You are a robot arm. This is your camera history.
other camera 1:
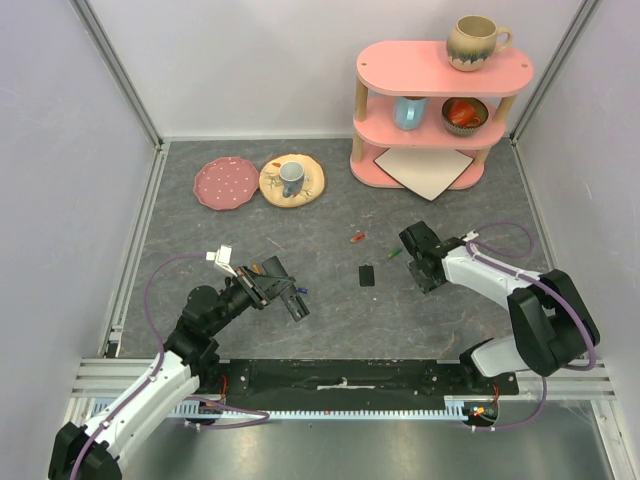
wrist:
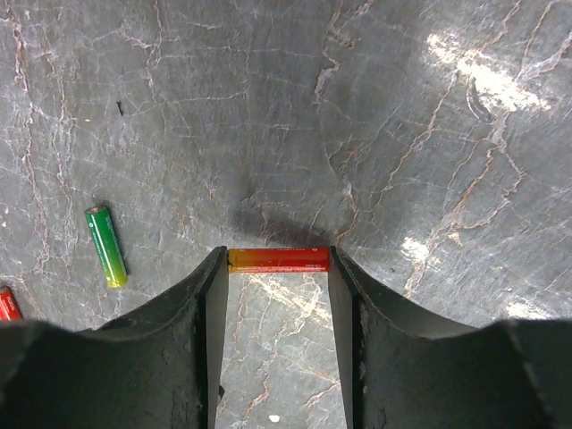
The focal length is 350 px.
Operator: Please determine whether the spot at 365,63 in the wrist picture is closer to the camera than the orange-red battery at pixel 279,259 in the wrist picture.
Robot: yes
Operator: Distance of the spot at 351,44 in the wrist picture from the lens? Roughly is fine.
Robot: 12 cm
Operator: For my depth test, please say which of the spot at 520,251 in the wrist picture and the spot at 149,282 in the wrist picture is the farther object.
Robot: the spot at 149,282 in the wrist picture
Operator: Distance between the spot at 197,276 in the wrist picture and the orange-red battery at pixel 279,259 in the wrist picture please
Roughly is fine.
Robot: 4 cm
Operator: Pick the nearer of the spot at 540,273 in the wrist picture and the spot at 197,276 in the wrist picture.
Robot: the spot at 197,276 in the wrist picture
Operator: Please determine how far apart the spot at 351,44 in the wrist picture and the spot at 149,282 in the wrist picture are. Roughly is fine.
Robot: 15 cm
